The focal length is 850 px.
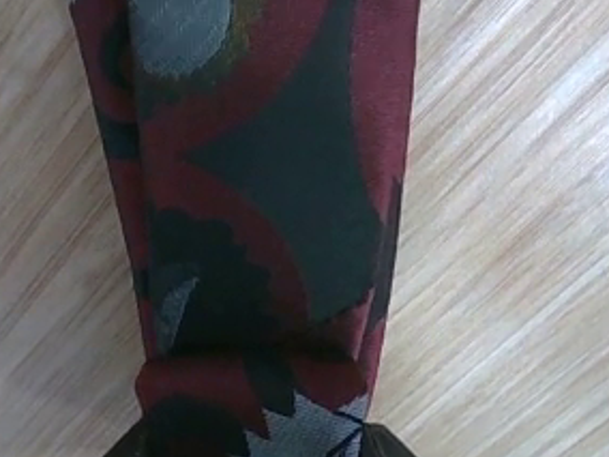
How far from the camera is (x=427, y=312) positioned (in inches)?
5.72

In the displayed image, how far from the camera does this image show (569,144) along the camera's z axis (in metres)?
0.130

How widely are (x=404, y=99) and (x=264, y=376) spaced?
1.70 inches

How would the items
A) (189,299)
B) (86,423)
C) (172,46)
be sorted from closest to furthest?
(172,46) → (189,299) → (86,423)

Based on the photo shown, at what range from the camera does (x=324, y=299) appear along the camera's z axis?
117 mm

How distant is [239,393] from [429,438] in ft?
0.206

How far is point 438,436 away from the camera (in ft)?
0.552

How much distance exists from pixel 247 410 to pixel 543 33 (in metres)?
0.066

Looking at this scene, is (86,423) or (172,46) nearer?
(172,46)

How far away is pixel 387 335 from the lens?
0.482 ft

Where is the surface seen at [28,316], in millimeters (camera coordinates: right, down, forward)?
(-42, 14, 127)

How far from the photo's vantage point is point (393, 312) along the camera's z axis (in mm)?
143

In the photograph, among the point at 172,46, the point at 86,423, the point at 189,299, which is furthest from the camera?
the point at 86,423

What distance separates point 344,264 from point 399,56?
2.9 centimetres

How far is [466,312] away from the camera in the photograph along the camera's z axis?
14.7 cm

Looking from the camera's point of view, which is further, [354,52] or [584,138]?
[584,138]

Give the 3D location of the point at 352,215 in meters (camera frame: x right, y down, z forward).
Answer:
(0.006, -0.001, 0.110)

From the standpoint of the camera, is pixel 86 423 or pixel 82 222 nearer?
pixel 82 222

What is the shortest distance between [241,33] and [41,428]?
0.083 metres

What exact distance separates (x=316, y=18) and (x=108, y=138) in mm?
31

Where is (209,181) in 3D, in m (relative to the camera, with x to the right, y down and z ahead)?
(-0.012, -0.006, 0.105)

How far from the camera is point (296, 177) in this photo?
10.6 centimetres

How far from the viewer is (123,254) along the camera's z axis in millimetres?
124
